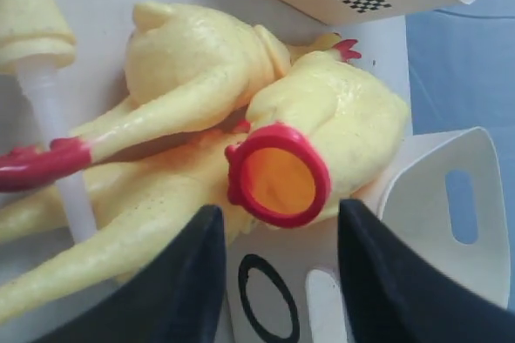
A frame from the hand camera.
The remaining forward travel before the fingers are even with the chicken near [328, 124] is 9.3 centimeters.
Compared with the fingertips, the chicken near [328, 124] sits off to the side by 2.4 centimeters right.
